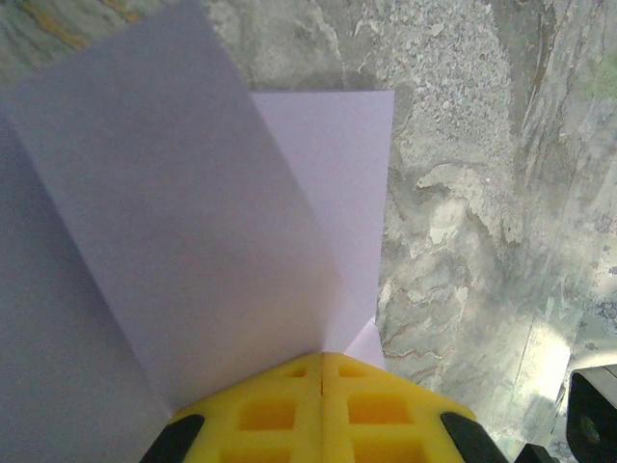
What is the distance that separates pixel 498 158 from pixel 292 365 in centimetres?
11.5

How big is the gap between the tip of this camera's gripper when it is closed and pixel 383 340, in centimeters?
3.1

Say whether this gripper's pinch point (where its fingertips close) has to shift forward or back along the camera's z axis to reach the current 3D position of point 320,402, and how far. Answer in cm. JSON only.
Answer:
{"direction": "back", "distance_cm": 2.6}

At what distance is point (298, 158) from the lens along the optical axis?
0.235ft

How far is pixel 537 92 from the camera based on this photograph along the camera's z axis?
15.8 centimetres

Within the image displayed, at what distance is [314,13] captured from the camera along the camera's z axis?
0.221 ft

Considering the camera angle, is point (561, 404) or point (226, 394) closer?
point (226, 394)

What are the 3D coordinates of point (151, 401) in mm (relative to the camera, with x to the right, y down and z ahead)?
(-27, 28, 63)

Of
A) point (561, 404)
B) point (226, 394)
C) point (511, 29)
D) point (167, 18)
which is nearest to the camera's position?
point (167, 18)

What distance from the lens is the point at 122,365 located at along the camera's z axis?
0.190ft

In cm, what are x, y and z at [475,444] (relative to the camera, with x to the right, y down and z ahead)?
(2.4, 3.1, 5.5)

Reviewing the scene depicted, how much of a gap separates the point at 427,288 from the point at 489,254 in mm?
53

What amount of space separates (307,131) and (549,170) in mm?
184

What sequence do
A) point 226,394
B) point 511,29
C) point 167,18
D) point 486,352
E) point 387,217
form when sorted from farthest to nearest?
point 486,352, point 511,29, point 387,217, point 226,394, point 167,18

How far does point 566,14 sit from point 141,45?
185 millimetres

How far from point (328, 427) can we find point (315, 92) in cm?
5.8

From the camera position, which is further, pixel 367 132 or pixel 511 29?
pixel 511 29

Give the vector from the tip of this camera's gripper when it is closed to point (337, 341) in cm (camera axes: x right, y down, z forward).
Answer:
(0.5, -0.7, 0.4)

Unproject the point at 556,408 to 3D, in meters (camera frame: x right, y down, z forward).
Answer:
(0.352, 0.255, 0.540)

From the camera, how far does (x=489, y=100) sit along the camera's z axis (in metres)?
0.127

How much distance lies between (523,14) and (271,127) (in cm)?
11.7

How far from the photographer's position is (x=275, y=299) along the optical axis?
7.6cm

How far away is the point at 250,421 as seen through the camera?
7.0cm

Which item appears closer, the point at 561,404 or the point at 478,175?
the point at 478,175

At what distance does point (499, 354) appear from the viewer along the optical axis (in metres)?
0.226

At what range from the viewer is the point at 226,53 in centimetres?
5.6

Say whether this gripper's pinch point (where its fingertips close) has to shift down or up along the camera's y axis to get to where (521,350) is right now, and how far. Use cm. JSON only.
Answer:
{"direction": "down", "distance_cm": 4.9}
